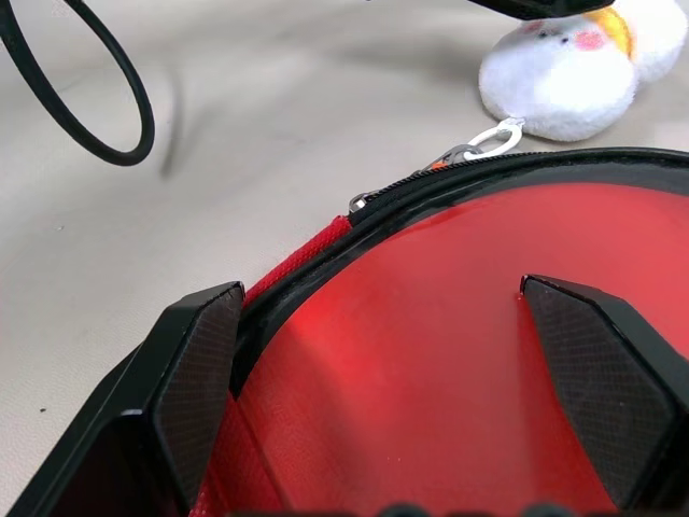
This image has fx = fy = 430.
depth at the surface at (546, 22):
0.16 m
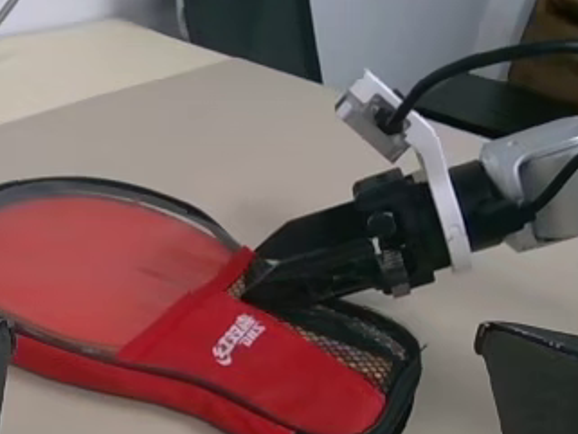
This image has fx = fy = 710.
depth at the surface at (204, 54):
0.93 m
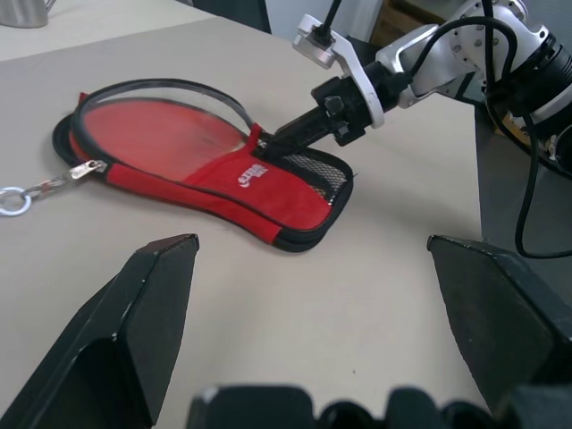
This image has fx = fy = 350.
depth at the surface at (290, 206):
0.30 m
